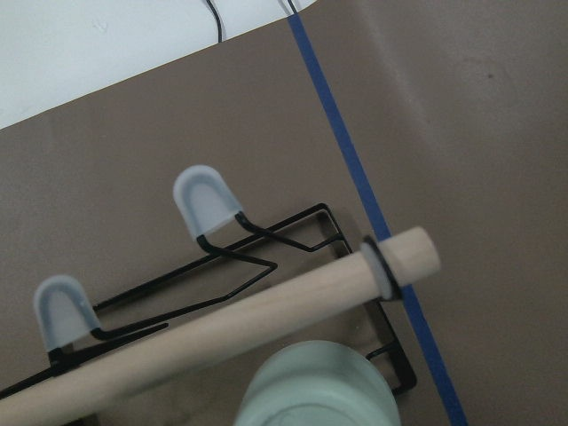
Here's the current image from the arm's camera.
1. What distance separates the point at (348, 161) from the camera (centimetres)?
31.3 cm.
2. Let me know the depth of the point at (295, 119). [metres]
0.328 m.
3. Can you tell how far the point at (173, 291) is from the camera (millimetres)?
308 mm.
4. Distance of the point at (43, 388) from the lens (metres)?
0.121 m.
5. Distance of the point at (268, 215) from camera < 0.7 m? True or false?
True.
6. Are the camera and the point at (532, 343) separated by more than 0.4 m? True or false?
False.
